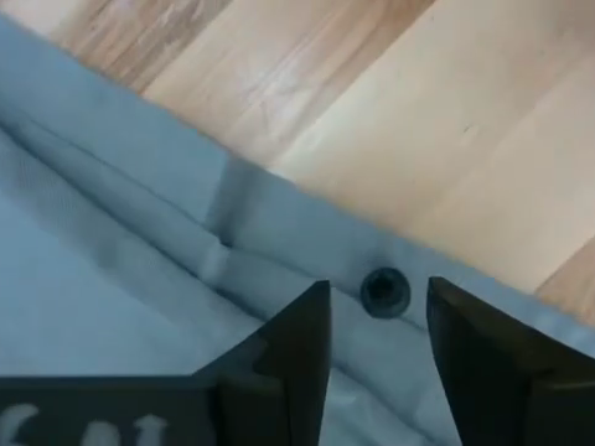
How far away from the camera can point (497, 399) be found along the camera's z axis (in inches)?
2.53

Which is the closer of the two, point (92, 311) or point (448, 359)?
point (448, 359)

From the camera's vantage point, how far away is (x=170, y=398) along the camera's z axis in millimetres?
36

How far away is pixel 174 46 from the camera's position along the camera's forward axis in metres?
0.127

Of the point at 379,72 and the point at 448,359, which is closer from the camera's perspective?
the point at 448,359

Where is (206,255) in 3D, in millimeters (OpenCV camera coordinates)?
(-28, 10, 127)

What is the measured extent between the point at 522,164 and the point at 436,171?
2.7 centimetres

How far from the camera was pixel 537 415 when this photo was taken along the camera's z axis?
5.3 centimetres

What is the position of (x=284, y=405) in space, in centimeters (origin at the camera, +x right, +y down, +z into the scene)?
(-0.2, 2.6, 5.6)

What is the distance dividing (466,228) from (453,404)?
0.056 meters

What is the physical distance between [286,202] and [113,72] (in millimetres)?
67

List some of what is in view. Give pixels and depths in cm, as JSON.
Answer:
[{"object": "small dark berry", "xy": [383, 291], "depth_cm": 12.3}, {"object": "grey cloth", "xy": [89, 274], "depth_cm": 13.0}]

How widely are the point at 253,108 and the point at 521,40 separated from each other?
0.084m

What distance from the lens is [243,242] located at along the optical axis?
127 mm

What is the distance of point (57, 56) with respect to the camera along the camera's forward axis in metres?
0.131

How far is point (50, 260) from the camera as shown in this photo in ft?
0.430

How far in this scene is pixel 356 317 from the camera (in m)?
0.126
